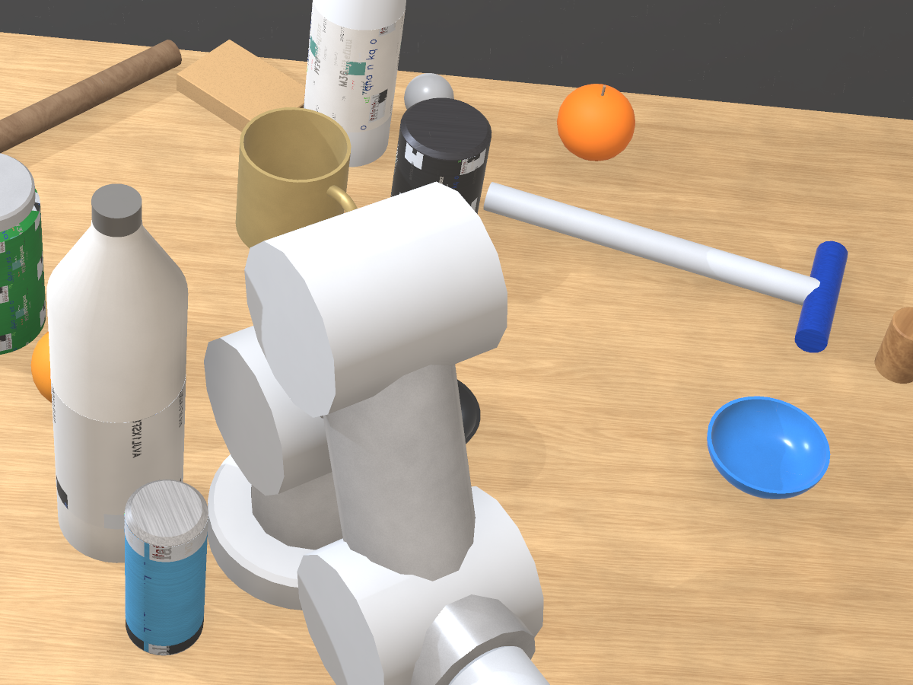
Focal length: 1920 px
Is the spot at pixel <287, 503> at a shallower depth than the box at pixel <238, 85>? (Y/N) Y
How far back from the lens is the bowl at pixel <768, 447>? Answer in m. 1.49 meters
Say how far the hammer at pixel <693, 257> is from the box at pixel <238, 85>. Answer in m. 0.42 meters
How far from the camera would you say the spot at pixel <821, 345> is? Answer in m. 1.56 meters
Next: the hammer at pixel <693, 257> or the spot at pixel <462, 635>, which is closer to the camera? The spot at pixel <462, 635>
